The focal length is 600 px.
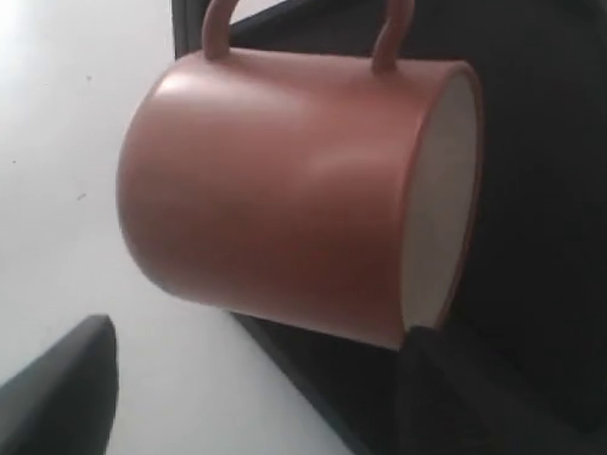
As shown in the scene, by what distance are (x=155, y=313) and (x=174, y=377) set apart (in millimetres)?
46

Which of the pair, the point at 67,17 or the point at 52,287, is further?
the point at 67,17

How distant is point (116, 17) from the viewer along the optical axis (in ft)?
1.848

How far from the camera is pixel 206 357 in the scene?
0.367 metres

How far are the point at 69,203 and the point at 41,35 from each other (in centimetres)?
20.8

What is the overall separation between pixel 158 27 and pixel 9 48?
0.136 meters

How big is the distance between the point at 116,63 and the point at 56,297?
0.234m

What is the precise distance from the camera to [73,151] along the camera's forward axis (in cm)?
46.3

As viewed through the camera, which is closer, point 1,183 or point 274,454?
point 274,454

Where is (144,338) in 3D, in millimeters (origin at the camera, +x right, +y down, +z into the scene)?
(-100, 70, 372)

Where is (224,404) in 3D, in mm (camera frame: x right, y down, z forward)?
(-46, 103, 352)

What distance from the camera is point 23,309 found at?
382 millimetres

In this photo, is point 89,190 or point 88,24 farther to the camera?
point 88,24

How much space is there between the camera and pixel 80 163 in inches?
17.93

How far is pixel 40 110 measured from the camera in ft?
1.608

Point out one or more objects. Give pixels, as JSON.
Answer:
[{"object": "dark shelf", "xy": [563, 130]}, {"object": "mug", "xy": [271, 191]}]

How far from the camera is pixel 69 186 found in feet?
1.455

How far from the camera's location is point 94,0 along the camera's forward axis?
22.75 inches
